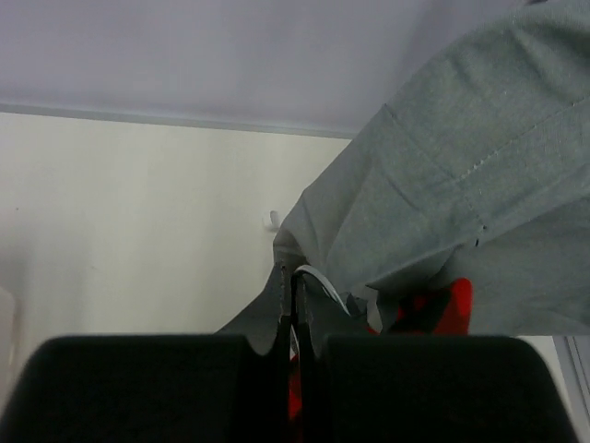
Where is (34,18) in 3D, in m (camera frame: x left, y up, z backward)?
(0.363, 0.284, -0.492)

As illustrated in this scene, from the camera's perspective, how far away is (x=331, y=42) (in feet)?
1.698

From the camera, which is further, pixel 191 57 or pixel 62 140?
pixel 62 140

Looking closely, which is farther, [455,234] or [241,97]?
[241,97]

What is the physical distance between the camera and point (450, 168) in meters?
0.147

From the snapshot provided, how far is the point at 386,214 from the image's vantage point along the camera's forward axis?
16.5 centimetres

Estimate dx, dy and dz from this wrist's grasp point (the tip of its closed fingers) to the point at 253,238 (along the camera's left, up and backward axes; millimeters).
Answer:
(70, -1, -420)

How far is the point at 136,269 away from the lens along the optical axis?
0.529 meters

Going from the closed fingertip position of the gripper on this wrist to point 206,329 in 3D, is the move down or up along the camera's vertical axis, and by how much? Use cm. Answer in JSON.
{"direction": "down", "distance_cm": 12.5}

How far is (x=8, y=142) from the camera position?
0.599m

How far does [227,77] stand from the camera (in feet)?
1.899

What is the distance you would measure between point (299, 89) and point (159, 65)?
0.223 m

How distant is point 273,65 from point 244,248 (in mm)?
286

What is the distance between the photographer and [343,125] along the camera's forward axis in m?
0.673

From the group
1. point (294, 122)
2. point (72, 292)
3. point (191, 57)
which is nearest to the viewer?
point (72, 292)

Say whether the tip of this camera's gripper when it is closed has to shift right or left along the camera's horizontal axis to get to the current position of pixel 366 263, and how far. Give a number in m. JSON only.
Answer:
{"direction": "right", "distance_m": 0.034}

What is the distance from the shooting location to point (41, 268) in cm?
51.6

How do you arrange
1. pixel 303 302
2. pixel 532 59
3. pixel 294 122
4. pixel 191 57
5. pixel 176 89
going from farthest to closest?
pixel 294 122 → pixel 176 89 → pixel 191 57 → pixel 532 59 → pixel 303 302

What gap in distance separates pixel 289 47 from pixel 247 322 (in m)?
0.524

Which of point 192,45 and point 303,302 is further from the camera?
point 192,45

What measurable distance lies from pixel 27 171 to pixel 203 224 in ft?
0.995

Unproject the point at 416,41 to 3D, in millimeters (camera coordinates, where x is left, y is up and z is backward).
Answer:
(-168, 263, -513)

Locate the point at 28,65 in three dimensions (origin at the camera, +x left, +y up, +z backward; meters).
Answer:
(0.426, 0.252, -0.561)

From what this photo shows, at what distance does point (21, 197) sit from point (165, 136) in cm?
24.2

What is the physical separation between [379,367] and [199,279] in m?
0.528

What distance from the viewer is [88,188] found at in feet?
1.894

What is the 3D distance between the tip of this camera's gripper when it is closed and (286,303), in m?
0.049
